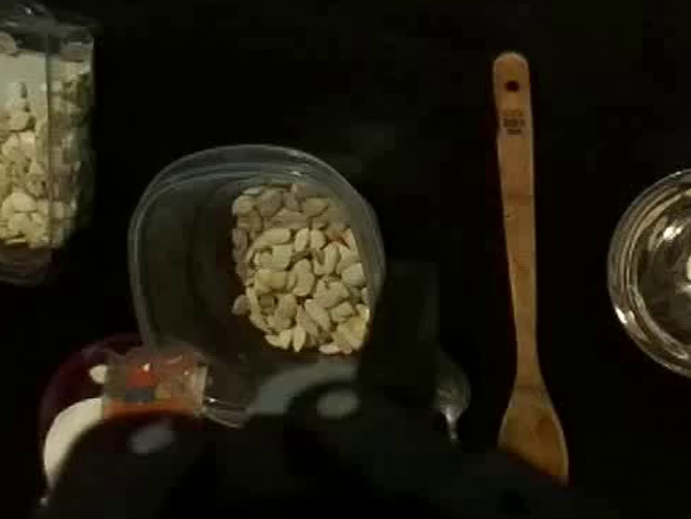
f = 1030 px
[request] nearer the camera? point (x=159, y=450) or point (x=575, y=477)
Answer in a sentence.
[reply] Comparing how far point (x=159, y=450) and point (x=575, y=477) are from the camera, the nearer is point (x=159, y=450).
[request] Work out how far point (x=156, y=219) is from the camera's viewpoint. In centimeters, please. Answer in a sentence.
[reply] The photo places point (x=156, y=219) at a depth of 66.1 cm.
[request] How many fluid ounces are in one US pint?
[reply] 16 fluid ounces
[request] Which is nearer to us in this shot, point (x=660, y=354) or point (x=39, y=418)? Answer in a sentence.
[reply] From the camera's viewpoint, the closer of point (x=660, y=354) and point (x=39, y=418) is point (x=660, y=354).
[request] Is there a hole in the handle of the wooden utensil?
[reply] Yes, there is a hole near the end of its handle.
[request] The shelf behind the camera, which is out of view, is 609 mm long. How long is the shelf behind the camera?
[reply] 609 mm
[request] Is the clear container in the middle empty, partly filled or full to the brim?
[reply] Partly filled
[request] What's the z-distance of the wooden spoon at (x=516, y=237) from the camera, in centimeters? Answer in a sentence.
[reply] By my estimate, the wooden spoon at (x=516, y=237) is 64.4 cm from the camera.
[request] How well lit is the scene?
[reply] Dim, with a very dark background
